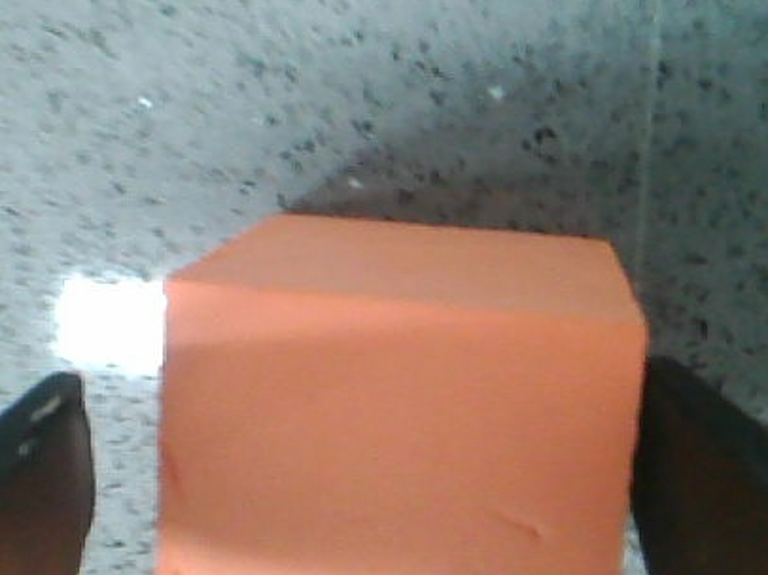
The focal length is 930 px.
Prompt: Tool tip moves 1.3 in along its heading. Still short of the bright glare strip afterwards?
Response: Yes.

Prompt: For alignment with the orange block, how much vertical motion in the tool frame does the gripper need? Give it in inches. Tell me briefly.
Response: Target offset 0.2 in up.

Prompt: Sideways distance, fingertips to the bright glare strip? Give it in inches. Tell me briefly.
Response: I'd say 2.1 in to the left.

